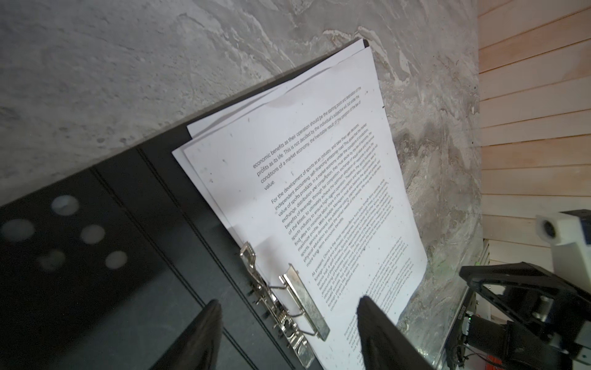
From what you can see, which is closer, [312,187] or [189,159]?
[189,159]

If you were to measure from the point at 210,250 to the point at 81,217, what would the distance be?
0.199ft

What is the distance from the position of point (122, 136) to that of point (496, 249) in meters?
0.943

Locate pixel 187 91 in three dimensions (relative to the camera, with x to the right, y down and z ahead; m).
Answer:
(-0.058, -0.052, 0.117)

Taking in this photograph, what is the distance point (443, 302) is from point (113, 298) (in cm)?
51.7

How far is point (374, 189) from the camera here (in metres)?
0.231

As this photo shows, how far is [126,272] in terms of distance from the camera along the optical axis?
101 mm

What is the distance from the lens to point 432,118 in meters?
0.341

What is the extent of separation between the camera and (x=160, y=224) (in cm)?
10.9

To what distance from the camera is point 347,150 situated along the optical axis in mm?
200

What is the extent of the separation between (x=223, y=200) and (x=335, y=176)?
0.347ft

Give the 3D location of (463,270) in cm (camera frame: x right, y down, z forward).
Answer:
(24.5, 10.6, 29.0)

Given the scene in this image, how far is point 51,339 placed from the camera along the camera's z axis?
86mm

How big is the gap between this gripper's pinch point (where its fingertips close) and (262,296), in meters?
0.058

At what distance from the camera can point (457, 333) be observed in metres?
0.444

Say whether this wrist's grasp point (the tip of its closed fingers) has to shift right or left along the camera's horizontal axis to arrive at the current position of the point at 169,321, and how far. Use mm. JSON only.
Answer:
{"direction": "left", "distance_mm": 65}

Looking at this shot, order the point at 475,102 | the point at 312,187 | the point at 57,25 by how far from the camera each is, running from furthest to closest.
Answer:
the point at 475,102
the point at 312,187
the point at 57,25

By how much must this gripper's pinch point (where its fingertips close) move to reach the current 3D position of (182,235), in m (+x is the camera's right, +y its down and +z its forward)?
(-0.059, -0.027, 0.022)

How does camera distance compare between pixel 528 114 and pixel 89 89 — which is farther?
pixel 528 114

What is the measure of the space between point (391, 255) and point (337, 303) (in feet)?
0.356

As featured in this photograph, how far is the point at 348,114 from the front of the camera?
0.200 metres

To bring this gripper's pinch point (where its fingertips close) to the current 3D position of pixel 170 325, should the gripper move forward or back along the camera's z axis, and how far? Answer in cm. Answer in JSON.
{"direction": "forward", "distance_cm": 1.9}

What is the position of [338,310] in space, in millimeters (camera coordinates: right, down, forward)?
(48, 108, 199)

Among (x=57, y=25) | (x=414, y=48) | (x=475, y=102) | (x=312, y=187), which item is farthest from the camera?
(x=475, y=102)

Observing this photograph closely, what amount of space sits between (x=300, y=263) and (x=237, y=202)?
0.235ft

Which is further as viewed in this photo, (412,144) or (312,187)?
(412,144)

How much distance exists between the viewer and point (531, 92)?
0.505 m
